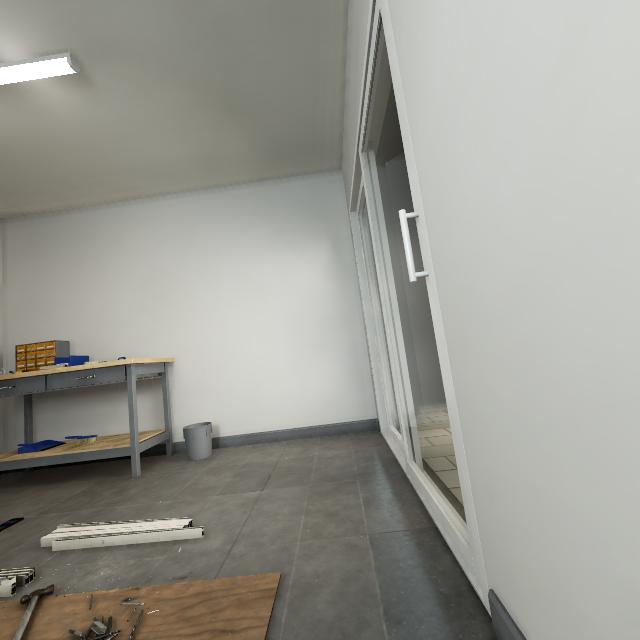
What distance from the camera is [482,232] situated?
24.28 inches

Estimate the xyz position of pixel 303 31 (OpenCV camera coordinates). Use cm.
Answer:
(-9.6, -167.1, 182.0)

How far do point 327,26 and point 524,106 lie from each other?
6.399ft

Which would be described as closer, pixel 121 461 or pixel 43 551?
pixel 43 551

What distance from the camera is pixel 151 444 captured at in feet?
8.649

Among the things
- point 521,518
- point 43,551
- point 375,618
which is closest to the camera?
point 521,518

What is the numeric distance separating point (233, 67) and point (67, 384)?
261.7 cm

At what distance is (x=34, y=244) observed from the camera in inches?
129.63

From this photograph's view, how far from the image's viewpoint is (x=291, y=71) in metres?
2.062

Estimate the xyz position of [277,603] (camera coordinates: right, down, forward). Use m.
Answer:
(-0.130, 0.870, 0.964)

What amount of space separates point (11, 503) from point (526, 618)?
303.2cm

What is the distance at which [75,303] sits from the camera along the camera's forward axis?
10.495 ft

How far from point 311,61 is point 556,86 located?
2.142 metres

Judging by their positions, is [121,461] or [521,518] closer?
[521,518]

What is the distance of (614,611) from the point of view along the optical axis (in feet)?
1.343

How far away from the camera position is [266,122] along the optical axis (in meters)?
2.471

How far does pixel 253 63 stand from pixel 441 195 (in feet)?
6.235

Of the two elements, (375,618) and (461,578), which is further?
(461,578)

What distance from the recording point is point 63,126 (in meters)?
2.269

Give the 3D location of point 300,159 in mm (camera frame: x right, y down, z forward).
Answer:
(-185, -1523, 2980)

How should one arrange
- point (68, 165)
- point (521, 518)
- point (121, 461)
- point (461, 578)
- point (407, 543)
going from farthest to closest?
1. point (121, 461)
2. point (68, 165)
3. point (407, 543)
4. point (461, 578)
5. point (521, 518)

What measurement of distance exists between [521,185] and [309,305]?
2.635m

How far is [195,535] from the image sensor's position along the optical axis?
1.404 m
